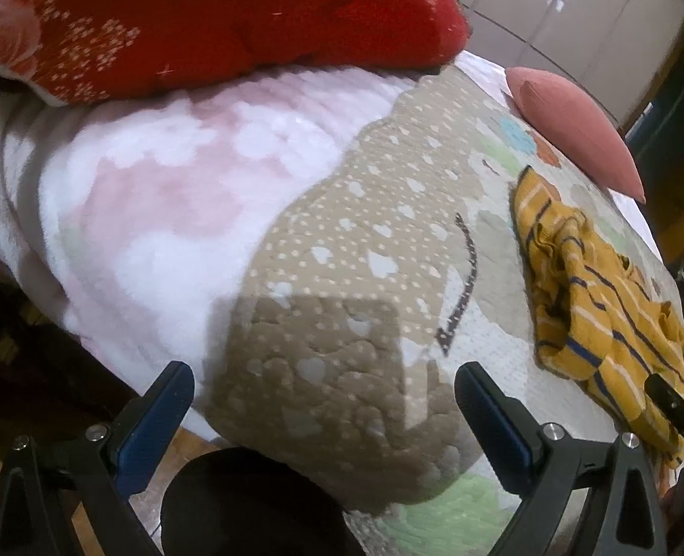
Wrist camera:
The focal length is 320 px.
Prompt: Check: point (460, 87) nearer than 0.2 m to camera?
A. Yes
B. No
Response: B

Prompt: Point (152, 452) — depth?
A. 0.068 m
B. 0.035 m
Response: A

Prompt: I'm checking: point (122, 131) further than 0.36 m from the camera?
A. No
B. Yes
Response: A

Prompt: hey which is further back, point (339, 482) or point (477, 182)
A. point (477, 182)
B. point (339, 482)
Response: A

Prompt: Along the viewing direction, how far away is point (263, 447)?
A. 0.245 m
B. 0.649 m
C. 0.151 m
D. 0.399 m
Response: C

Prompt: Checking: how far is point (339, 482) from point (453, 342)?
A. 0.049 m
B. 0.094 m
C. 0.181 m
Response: B

